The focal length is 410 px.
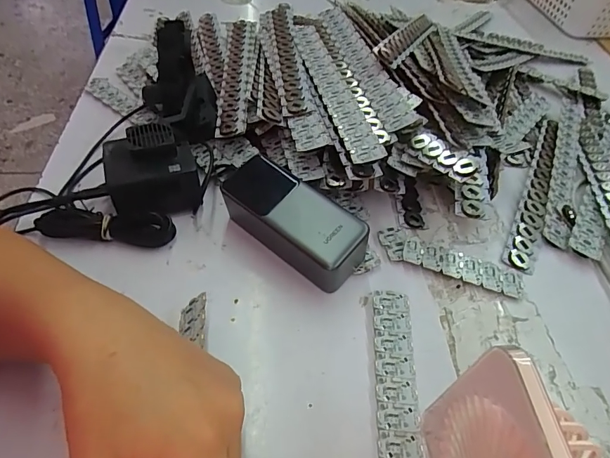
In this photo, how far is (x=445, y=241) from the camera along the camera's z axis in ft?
1.279

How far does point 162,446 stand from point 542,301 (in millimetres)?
327

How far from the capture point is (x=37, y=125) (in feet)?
5.352

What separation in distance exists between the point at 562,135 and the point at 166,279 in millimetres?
468

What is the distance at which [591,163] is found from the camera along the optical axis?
1.494 ft

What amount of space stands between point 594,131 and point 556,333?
30.6 centimetres

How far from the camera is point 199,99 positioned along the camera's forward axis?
1.395ft

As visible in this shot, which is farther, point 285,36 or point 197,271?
point 285,36

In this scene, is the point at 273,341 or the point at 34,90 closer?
the point at 273,341

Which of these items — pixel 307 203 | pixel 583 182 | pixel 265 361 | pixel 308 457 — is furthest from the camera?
pixel 583 182

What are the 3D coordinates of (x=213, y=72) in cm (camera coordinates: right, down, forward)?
(-11.1, -19.1, 49.9)

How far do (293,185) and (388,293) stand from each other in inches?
4.78

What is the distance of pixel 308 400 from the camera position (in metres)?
0.290

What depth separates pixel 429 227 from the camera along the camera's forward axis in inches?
15.77

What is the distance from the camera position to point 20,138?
5.177 ft

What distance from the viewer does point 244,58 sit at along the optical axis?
0.499 m

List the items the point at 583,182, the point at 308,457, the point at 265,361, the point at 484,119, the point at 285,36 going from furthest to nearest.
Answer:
the point at 285,36
the point at 583,182
the point at 484,119
the point at 265,361
the point at 308,457

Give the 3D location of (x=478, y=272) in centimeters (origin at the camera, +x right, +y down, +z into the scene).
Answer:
(15.6, 3.9, 36.5)

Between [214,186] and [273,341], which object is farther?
[214,186]

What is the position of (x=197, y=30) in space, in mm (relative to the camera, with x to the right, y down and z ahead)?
(-151, -279, 574)

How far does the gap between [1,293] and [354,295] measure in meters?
0.242

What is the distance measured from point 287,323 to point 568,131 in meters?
0.418

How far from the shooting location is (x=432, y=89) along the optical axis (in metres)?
0.405
